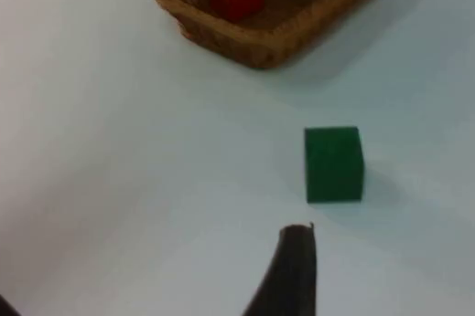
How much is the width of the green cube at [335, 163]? approximately 0.048m
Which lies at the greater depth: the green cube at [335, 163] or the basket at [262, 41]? the basket
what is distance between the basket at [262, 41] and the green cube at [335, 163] approximately 0.165m
